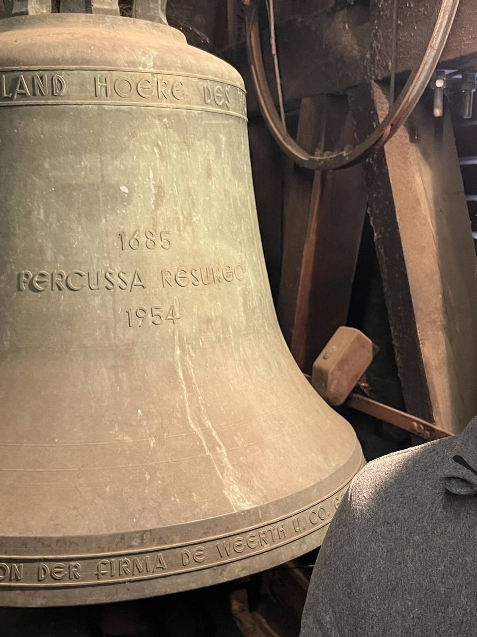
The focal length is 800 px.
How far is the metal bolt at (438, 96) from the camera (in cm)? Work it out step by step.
Opposite edges: (439, 70), (437, 117)
True span ~ 11.1 cm
Span in the image = sqrt((439 - 437)**2 + (117 - 70)**2) = 47 px
Depth = focal length * true span / span in the image = 800 * 11.1 / 47 = 188.9 cm
